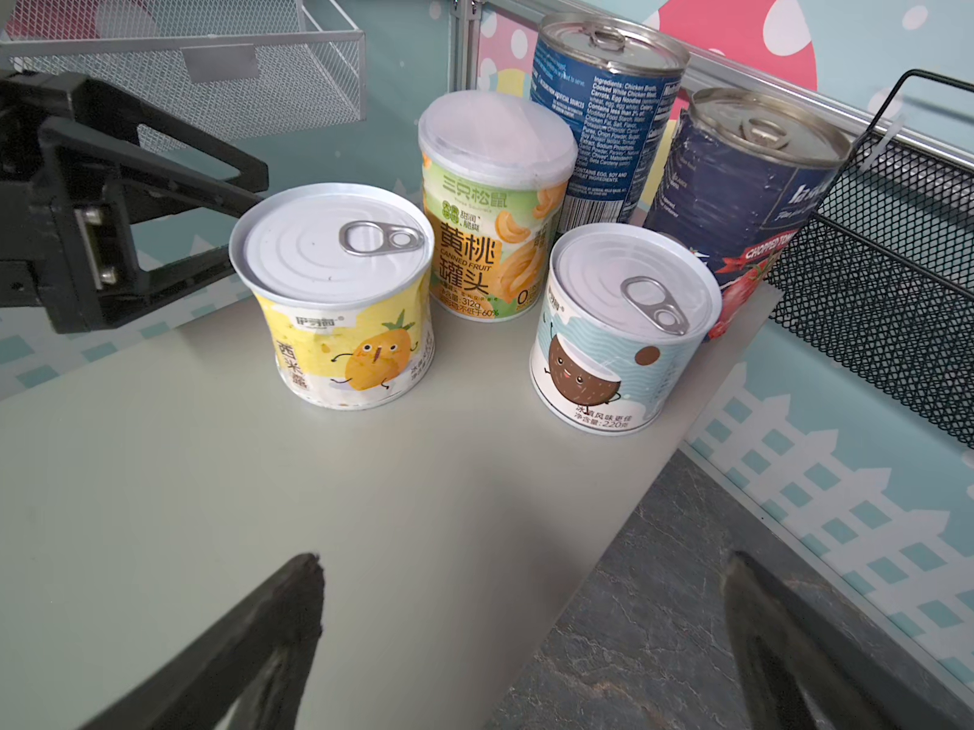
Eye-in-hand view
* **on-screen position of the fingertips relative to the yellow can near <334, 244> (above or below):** below
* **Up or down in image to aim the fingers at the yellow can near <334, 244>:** up
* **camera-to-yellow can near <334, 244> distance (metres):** 0.163
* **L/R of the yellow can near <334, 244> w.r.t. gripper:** left
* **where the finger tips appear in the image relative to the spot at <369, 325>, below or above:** below
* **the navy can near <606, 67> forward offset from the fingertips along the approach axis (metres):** 0.174
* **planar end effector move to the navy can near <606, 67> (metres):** 0.044 to the right and 0.113 up
